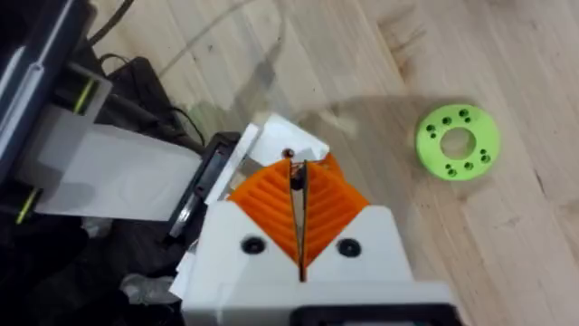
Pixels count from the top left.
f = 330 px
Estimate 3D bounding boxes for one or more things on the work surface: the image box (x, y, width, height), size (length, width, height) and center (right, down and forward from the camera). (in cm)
1. green plastic ring: [415, 104, 85, 76]; [8.7, 8.7, 2.1]; [19.3, -2.4, 38.3] cm

